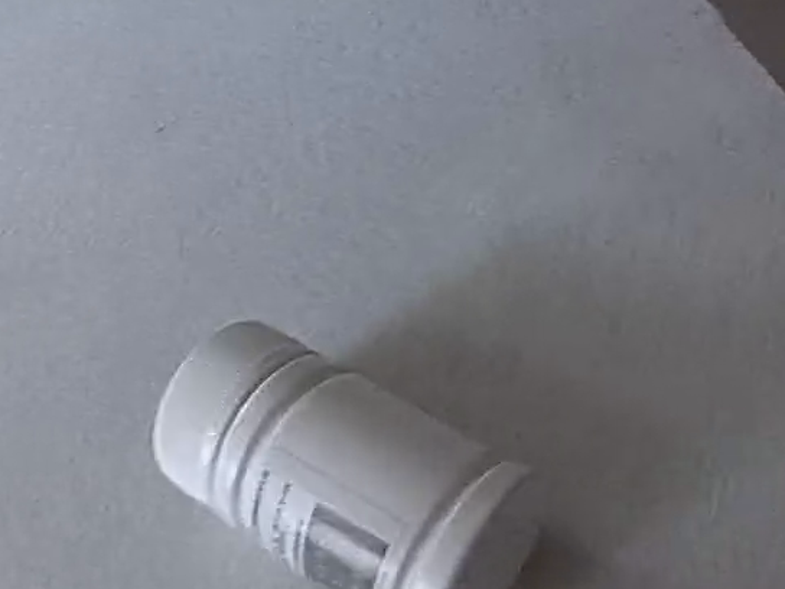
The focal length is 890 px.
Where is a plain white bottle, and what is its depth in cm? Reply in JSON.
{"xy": [362, 491], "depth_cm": 14.7}
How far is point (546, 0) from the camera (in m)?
0.261
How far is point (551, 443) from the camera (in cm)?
18.9
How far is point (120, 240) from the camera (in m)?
0.239
